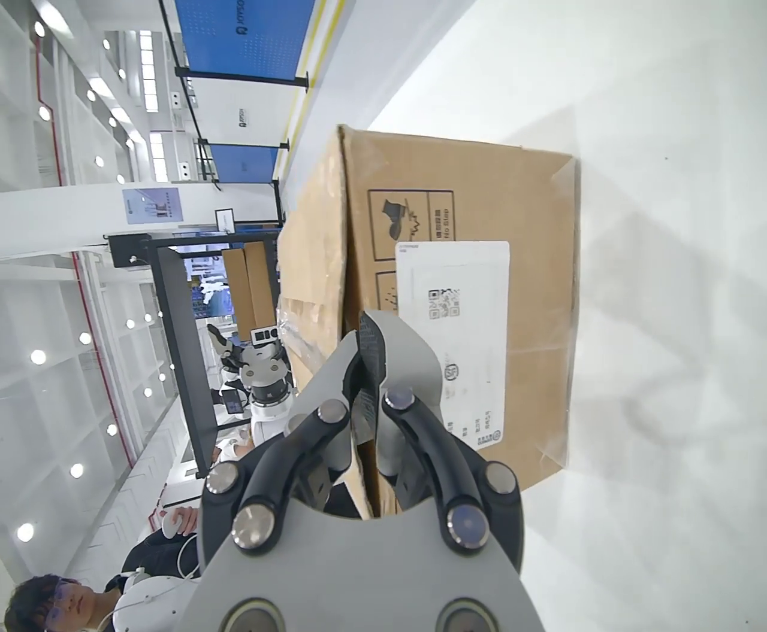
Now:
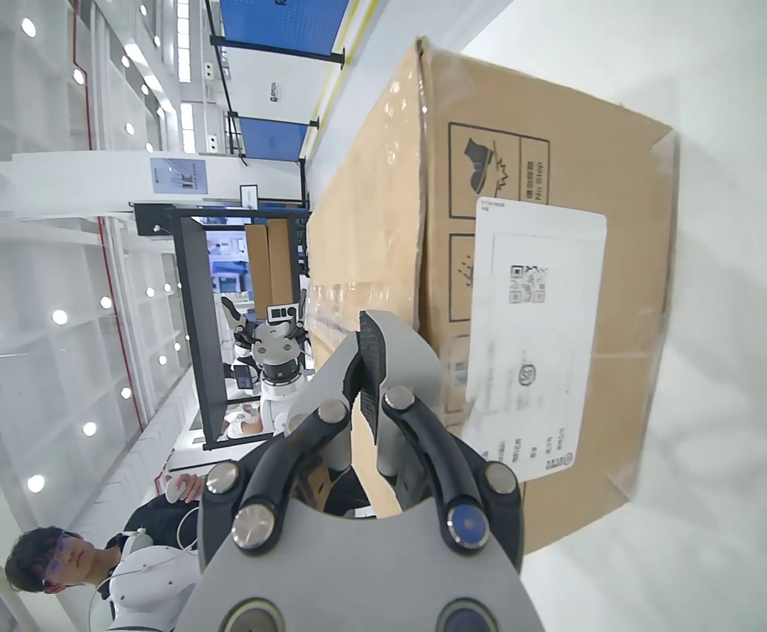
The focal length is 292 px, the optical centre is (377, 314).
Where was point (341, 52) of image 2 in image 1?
[305, 76]
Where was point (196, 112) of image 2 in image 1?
[166, 141]
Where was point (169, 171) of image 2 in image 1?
[142, 201]
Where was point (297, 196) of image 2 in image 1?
[273, 217]
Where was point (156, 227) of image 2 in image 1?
[132, 258]
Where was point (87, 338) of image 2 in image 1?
[68, 376]
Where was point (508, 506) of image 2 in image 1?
on the gripper
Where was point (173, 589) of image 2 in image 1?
[177, 614]
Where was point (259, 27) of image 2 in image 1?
[223, 56]
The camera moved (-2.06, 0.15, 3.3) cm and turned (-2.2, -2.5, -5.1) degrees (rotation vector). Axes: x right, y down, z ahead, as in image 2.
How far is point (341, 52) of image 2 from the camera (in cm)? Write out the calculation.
In image 1: (305, 76)
Lens distortion: too large to triangulate
Estimated depth ≈ 223.3 cm
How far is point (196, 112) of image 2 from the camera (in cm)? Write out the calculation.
In image 1: (166, 141)
Lens distortion: too large to triangulate
Estimated depth ≈ 434.7 cm
